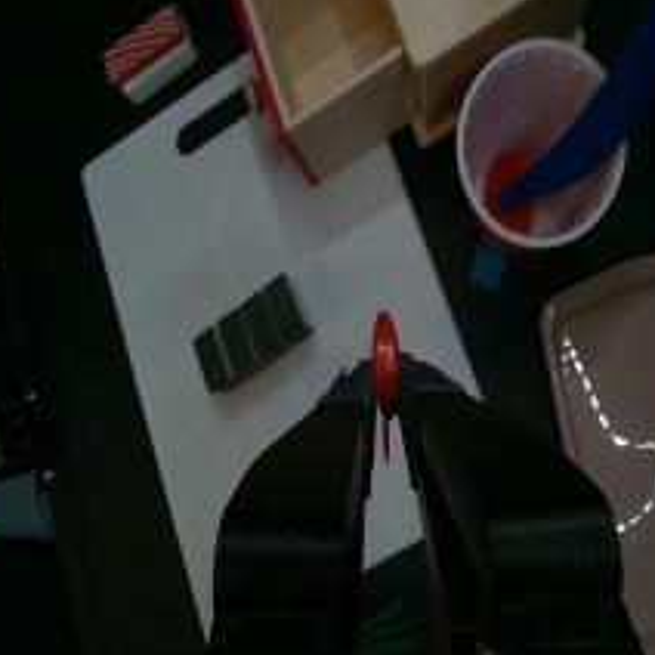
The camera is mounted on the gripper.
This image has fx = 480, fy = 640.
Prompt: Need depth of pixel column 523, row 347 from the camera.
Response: 35.1 centimetres

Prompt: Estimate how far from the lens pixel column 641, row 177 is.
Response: 34.0 centimetres

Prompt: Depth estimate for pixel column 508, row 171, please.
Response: 34.5 centimetres

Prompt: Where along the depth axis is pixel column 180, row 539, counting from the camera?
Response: 40.1 centimetres

